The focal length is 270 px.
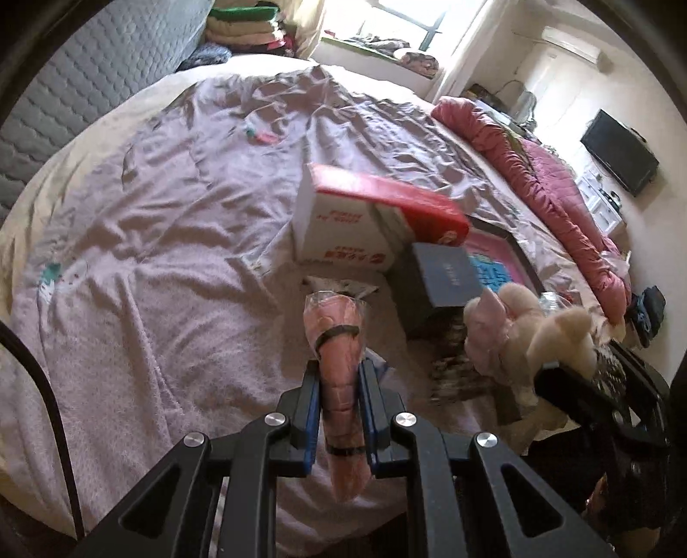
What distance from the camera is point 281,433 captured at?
72 mm

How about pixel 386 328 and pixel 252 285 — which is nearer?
pixel 252 285

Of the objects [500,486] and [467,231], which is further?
[467,231]

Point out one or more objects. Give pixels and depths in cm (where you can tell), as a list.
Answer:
- pale pink dress [488,332]: 13.7 cm
- rumpled lilac bedsheet [180,239]: 22.7 cm
- rumpled red quilt [551,188]: 79.2 cm
- red-topped white cardboard box [365,222]: 23.5 cm
- dark blue-grey rectangular box [446,274]: 23.8 cm
- thin black band [338,331]

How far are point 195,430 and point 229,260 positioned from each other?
5.99 inches

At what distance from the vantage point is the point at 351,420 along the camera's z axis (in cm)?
9.6

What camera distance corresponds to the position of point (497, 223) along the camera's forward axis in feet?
1.632

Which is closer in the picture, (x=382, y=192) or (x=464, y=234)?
(x=382, y=192)

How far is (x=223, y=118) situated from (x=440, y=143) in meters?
0.589

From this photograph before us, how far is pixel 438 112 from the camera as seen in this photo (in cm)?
107.9

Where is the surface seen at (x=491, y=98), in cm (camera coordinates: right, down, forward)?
(184.7, -232.6, 240.0)

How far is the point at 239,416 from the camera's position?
0.153 metres

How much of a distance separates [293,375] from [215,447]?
0.122m

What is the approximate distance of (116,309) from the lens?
15.3 cm

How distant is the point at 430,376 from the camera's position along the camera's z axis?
0.739ft

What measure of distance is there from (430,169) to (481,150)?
26.60 inches

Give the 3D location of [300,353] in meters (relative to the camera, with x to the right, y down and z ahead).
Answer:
(-0.033, 0.057, 0.198)

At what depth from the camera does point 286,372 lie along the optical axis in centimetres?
18.3
